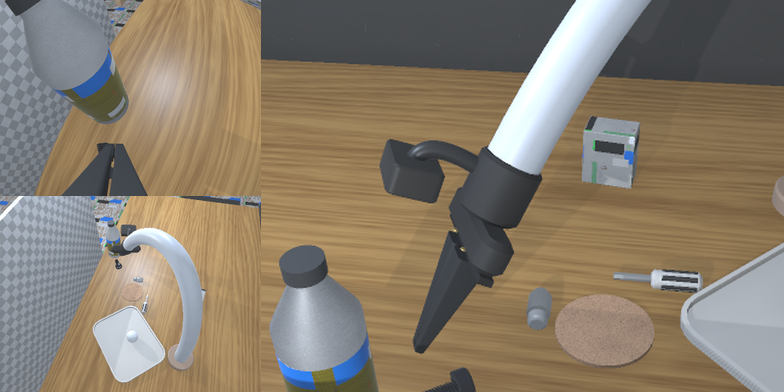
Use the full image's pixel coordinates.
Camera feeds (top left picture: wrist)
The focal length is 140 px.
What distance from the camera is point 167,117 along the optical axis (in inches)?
7.30

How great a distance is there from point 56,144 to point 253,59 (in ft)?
1.352

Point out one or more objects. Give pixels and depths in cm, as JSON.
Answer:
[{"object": "bottle", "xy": [72, 57], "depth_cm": 7.6}]

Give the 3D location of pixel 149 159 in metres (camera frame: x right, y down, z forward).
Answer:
(0.025, 0.080, 0.166)

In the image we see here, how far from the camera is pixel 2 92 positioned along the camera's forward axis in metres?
0.300

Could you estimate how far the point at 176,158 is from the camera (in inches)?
6.34

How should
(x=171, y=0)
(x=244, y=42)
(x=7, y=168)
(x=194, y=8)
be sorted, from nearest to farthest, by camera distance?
(x=244, y=42) → (x=194, y=8) → (x=171, y=0) → (x=7, y=168)

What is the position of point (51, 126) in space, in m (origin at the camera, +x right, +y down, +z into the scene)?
(-0.372, 0.135, 0.563)

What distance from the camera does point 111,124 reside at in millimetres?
193

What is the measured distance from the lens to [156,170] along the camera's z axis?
158 millimetres

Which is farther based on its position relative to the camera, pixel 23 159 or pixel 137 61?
pixel 23 159

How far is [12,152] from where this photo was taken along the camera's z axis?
36.4 centimetres

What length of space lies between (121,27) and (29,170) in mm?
1843

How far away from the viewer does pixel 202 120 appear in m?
0.175

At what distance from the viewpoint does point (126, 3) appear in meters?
1.995

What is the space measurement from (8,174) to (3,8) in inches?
23.77

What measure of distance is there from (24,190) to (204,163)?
78.4 centimetres

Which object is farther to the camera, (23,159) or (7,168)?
(23,159)
